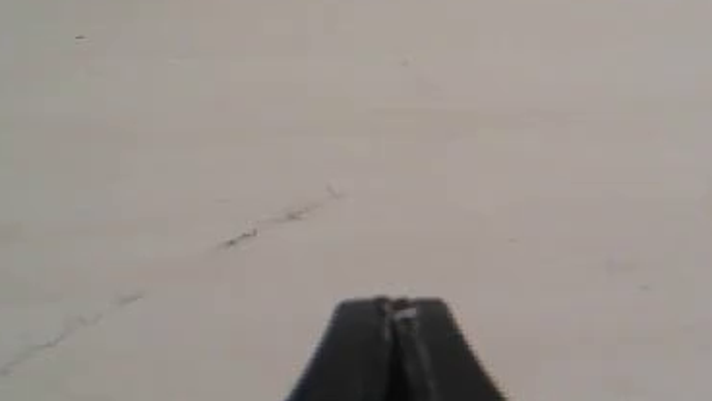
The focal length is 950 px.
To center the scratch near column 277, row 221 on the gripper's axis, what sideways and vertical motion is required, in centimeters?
4.4 left / 10.5 down
